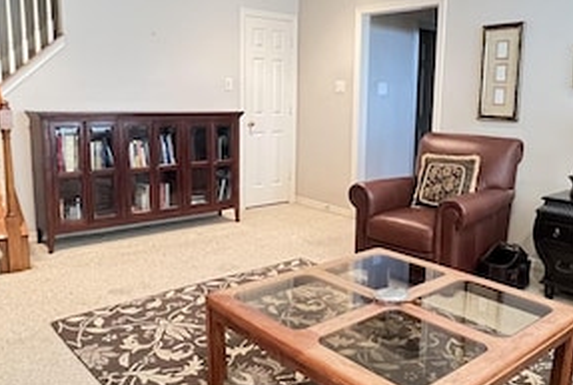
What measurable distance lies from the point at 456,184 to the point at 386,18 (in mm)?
2494

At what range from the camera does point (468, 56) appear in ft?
14.5

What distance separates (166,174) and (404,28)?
289 cm

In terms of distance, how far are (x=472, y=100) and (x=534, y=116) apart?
1.87 feet

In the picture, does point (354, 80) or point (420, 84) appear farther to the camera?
point (420, 84)

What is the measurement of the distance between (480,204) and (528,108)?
1029 millimetres

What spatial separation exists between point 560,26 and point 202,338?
10.1 feet

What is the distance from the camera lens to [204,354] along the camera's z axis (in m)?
2.65

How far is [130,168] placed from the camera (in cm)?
473

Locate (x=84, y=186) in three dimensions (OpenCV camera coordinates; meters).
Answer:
(-1.55, -0.04, 4.55)

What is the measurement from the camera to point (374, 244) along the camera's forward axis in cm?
382

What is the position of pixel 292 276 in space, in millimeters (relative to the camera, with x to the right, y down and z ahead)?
(35, 385, 2577)

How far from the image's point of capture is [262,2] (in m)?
5.86

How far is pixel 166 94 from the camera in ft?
17.7

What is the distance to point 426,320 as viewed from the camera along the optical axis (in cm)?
210

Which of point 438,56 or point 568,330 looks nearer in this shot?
point 568,330

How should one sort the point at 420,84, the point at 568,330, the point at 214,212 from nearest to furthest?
the point at 568,330 → the point at 214,212 → the point at 420,84

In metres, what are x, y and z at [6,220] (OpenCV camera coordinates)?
(-1.83, 0.19, 3.89)

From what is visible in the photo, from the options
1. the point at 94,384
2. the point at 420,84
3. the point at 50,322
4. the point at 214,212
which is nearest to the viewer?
the point at 94,384

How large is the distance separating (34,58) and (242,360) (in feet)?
10.7

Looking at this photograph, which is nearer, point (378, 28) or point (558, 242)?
point (558, 242)

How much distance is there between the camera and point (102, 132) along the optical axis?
4.58 metres

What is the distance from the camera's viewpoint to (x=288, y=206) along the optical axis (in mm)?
6207
